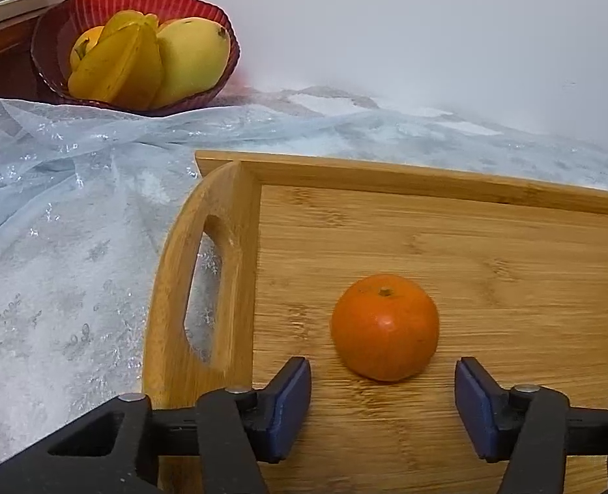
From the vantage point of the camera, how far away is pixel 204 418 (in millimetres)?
92

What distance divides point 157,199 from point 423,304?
0.183 meters

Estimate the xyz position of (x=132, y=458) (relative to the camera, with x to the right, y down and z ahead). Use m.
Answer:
(-0.031, 0.036, 0.076)

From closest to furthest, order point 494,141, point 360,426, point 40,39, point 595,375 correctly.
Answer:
1. point 360,426
2. point 595,375
3. point 40,39
4. point 494,141

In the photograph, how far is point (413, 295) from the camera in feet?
0.573

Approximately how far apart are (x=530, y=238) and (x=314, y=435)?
19.5cm

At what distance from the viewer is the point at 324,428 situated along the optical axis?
6.44 inches

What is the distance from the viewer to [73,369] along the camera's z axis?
0.181 m

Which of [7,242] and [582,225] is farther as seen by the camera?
[582,225]

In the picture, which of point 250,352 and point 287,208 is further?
point 287,208

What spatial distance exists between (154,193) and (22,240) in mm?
88

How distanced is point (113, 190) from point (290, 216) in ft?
0.385

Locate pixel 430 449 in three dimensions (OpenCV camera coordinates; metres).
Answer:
(0.043, 0.072, 0.158)

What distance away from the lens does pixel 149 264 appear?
0.236 meters

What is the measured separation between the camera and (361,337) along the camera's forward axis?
172mm

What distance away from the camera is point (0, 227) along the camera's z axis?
25.5 cm

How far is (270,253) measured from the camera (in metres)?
0.244

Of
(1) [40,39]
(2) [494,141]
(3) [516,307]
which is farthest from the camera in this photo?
(2) [494,141]

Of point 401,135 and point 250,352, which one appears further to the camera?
point 401,135

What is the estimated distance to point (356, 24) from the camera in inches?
22.15

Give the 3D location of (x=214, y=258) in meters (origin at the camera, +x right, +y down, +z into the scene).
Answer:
(-0.044, 0.005, 0.235)

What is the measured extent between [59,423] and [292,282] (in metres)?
0.123

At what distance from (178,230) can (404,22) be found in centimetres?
48.7
